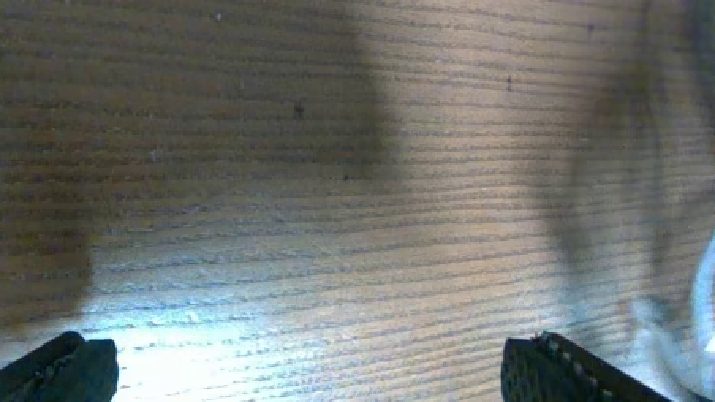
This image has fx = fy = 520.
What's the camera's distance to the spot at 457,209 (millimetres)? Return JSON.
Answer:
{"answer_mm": 151}
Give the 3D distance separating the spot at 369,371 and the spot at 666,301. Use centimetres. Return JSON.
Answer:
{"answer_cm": 13.5}
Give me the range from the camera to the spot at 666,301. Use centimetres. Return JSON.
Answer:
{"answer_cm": 21.0}
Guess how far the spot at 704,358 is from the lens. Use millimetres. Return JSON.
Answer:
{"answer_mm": 229}
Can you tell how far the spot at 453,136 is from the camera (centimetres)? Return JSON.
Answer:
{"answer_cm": 14.6}
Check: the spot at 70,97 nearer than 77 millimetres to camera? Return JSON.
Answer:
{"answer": false}
